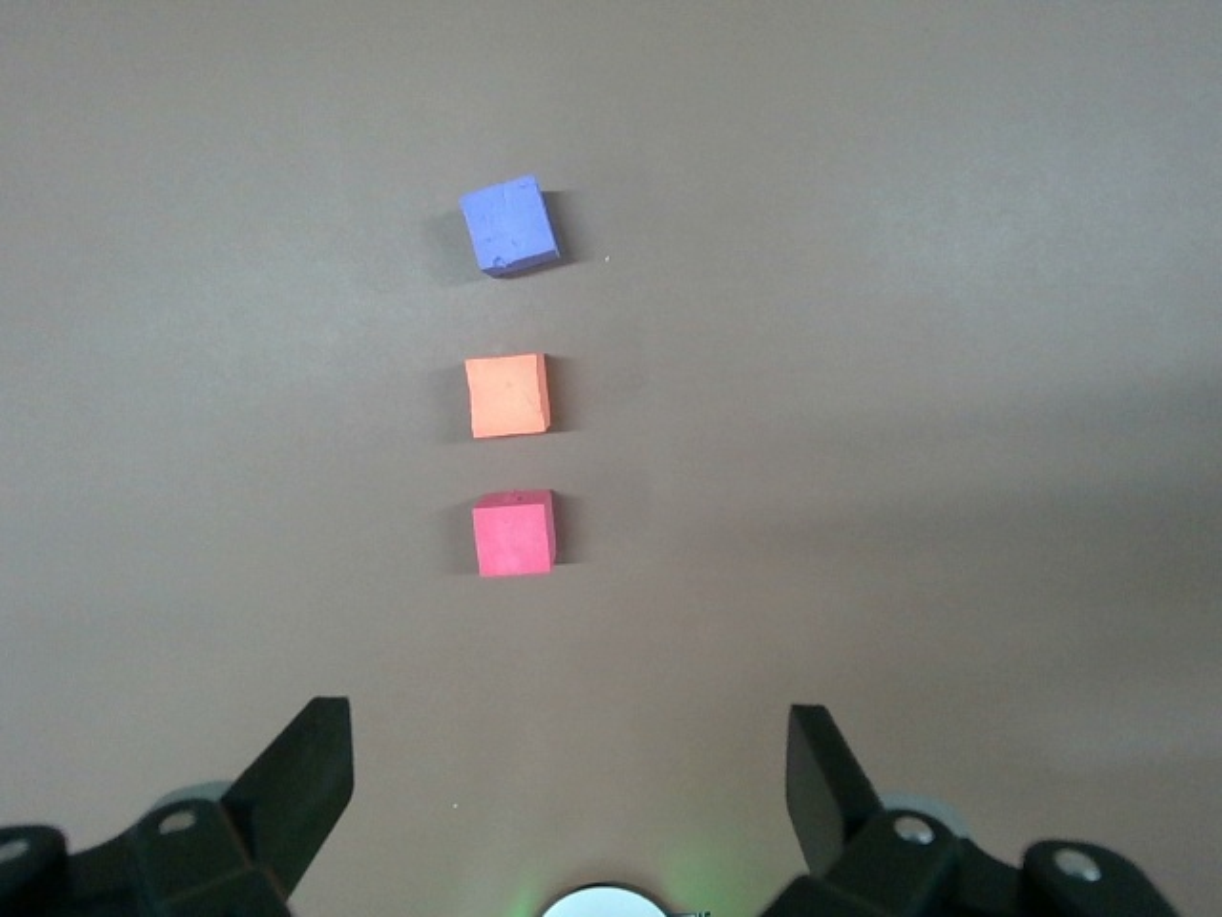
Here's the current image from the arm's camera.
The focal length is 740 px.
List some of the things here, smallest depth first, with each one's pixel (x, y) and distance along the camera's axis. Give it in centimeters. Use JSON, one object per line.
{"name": "blue cube", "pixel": [510, 230], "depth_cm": 57.3}
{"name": "orange cube", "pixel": [508, 396], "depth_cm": 59.2}
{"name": "pink cube", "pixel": [514, 533], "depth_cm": 61.1}

